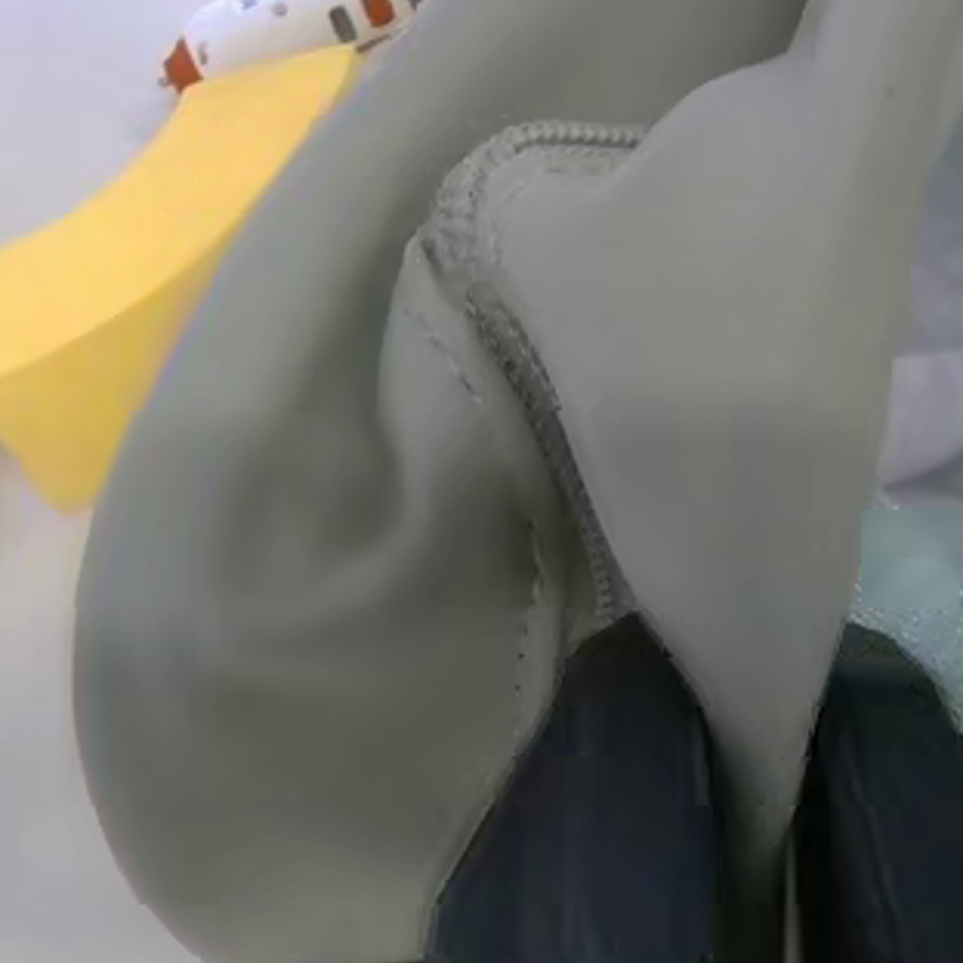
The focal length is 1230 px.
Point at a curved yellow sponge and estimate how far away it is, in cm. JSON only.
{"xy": [91, 297], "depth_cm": 28.2}
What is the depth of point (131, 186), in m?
0.301
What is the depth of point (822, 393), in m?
0.074
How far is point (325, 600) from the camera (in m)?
0.094
